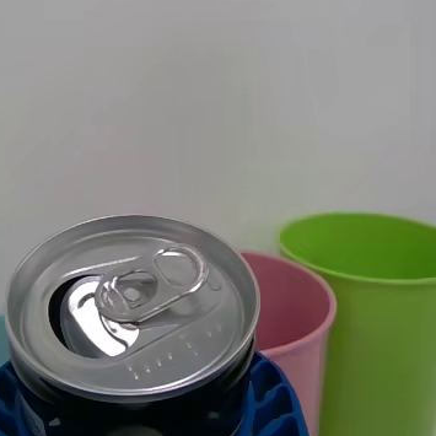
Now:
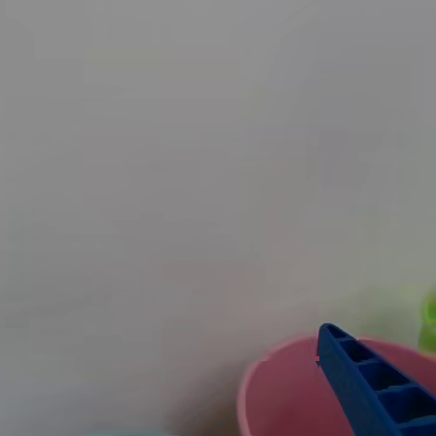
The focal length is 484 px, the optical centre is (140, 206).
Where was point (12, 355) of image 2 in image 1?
out of view
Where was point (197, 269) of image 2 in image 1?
[92, 208]
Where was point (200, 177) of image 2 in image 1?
[84, 136]
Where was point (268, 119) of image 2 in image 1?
[132, 92]
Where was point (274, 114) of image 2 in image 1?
[136, 88]
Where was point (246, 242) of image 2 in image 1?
[130, 187]
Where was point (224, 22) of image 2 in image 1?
[85, 24]
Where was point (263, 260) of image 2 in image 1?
[147, 202]
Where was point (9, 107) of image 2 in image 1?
out of view
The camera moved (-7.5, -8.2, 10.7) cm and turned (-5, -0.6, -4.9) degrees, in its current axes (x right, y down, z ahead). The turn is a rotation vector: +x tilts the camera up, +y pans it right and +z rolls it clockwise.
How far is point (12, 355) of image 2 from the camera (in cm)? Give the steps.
Same point in image 1: out of view, so can't triangulate
Depth ≈ 29.2 cm
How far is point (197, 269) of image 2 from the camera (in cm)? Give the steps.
Same point in image 1: (92, 208)
Lens distortion: small
Corrected for the turn = (92, 208) rotated by (5, 0.6, 4.9) degrees = (99, 162)
Disparity in y = 162 - 269 = -107 px
Pixels from centre = 162 - 206 = -44 px
Depth = (focal length * move down - pixels from centre * move ahead) / disparity = (484 * (-8.2) - (-44) * 10.7) / (-107) = (-3968.8 - (-470.8)) / (-107) = -3498 / (-107) = 32.7 cm
